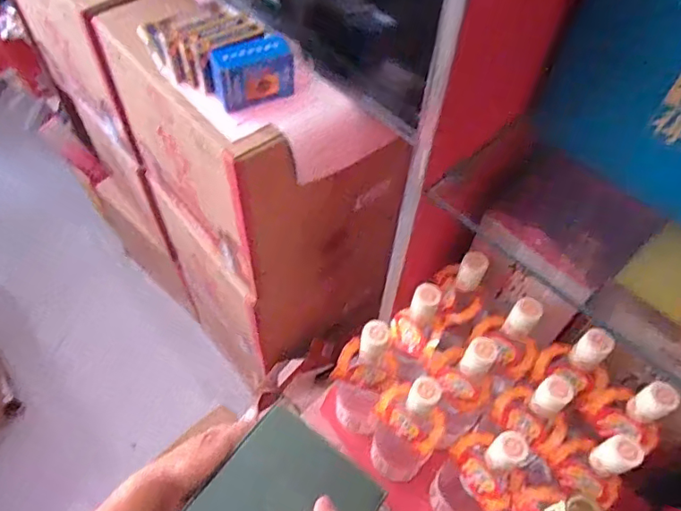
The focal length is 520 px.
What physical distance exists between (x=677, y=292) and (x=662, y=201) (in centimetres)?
9.6

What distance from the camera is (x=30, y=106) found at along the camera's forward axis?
71.70 inches

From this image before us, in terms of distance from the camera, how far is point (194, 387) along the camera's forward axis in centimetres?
175.4

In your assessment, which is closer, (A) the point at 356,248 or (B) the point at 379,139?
(B) the point at 379,139

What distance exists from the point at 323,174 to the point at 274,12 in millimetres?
278

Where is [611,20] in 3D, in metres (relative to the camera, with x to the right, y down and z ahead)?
(0.235, -0.205, 0.462)

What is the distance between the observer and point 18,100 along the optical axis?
1.840m

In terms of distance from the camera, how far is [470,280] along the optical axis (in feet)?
2.036

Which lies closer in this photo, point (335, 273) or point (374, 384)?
point (374, 384)

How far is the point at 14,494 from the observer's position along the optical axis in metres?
1.468

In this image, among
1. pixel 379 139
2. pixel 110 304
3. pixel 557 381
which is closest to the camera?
pixel 557 381

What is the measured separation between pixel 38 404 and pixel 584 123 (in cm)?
168.9

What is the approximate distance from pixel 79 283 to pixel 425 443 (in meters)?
1.498

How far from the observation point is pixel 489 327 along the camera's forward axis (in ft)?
2.105

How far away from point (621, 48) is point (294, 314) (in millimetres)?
658

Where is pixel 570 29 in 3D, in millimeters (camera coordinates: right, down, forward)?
(208, -205, 481)

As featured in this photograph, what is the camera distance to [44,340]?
65.26 inches

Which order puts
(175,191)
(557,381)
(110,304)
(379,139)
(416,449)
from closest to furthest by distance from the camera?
1. (557,381)
2. (416,449)
3. (379,139)
4. (175,191)
5. (110,304)

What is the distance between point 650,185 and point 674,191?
0.073 ft

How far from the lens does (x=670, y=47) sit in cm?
46.2

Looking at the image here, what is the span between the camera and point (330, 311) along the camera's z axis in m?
0.988

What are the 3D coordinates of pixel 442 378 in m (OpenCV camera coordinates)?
(0.114, 0.139, 0.598)
